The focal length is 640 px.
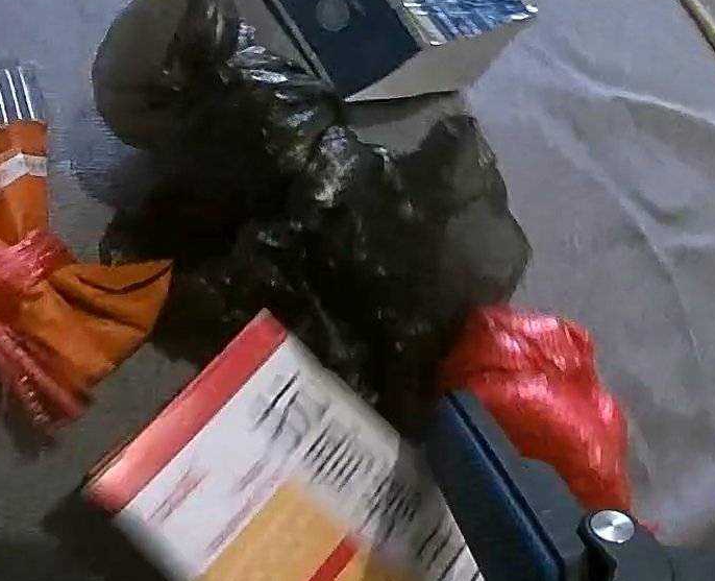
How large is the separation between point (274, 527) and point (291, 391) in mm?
25

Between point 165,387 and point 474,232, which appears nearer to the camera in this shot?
point 474,232

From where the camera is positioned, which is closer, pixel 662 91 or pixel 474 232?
pixel 474 232

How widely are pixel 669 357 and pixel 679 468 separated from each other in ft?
0.13

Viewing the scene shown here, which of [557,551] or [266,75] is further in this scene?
[266,75]

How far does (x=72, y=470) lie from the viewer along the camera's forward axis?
0.446 feet

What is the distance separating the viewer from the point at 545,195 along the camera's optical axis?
218mm

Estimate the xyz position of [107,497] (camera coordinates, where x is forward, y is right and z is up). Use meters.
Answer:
(0.095, -0.039, -0.035)

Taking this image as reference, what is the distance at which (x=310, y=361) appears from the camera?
12.2 cm

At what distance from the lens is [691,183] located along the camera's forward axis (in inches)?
10.15

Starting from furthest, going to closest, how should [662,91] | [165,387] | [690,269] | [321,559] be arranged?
1. [662,91]
2. [690,269]
3. [165,387]
4. [321,559]

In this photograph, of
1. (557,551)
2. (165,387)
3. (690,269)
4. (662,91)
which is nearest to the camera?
(557,551)

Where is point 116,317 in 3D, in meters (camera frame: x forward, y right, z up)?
(0.136, -0.053, -0.007)

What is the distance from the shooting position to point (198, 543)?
0.325 ft

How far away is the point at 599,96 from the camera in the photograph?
25.0 centimetres

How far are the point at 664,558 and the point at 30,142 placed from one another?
0.15 metres

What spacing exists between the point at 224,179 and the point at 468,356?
0.06m

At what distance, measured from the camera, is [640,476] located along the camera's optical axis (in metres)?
0.20

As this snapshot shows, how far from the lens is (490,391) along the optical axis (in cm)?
12.8

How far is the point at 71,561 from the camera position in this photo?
0.425ft

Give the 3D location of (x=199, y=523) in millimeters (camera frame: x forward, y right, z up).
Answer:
(100, -25, -39)

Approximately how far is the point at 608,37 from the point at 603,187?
8.8 cm

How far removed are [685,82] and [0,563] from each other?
0.34m
